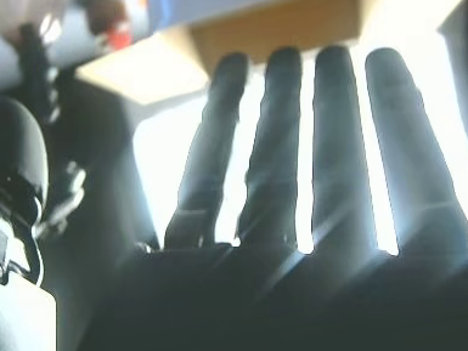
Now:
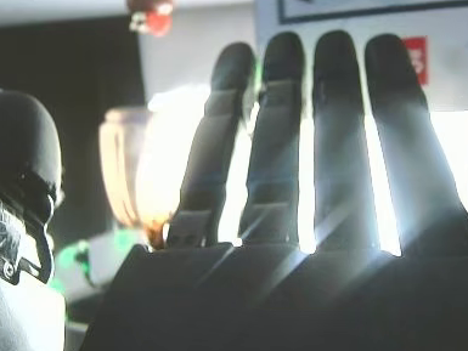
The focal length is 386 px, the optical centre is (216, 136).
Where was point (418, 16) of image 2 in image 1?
out of view
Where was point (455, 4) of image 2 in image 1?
out of view
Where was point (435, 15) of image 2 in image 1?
out of view
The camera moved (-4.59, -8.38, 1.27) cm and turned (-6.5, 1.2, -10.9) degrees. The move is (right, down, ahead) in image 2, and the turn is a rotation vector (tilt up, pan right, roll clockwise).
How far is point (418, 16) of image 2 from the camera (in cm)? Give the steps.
Match in image 1: out of view, so can't triangulate
Estimated depth ~ 17.7 cm
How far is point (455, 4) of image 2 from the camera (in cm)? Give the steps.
Match in image 1: out of view, so can't triangulate
Estimated depth ~ 17.5 cm
